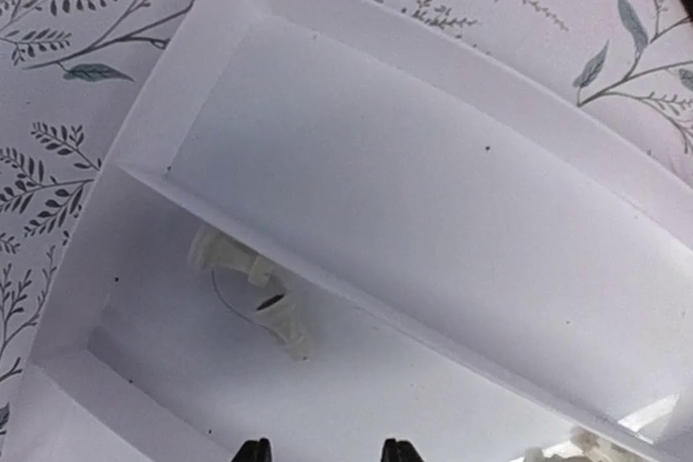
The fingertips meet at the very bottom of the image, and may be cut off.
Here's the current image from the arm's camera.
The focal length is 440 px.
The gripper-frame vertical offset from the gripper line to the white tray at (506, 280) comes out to twelve millimetres up.
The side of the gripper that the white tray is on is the right.
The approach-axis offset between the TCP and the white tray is sixty-one millimetres.
